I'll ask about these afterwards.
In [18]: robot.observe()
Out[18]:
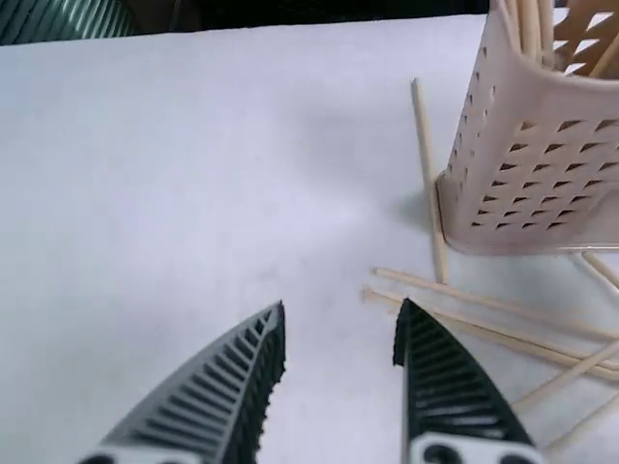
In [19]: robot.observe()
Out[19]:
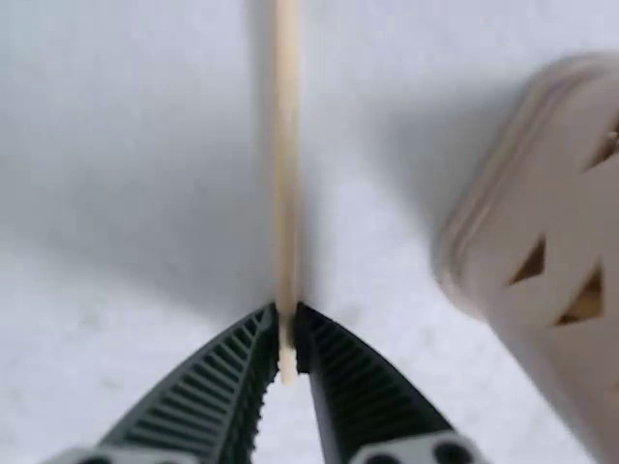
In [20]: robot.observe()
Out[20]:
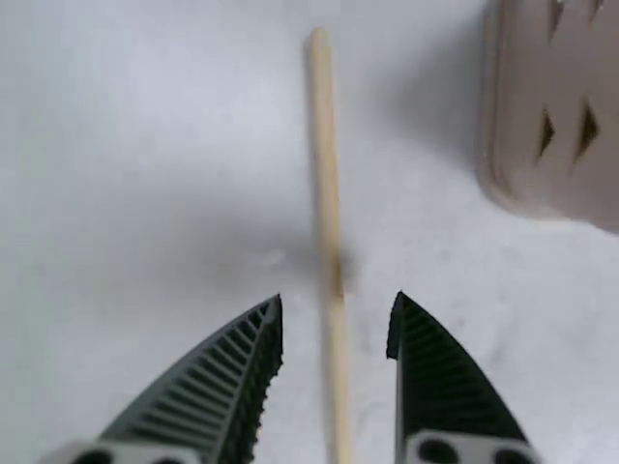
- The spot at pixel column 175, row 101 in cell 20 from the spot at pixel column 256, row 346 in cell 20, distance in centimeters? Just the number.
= 8.8
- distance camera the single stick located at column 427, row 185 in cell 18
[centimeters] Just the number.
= 28.6
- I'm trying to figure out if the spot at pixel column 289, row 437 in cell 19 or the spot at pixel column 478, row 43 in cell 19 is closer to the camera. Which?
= spot at pixel column 478, row 43 in cell 19
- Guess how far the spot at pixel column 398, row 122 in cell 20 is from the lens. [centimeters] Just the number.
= 14.9
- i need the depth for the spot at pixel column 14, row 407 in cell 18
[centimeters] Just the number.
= 24.7
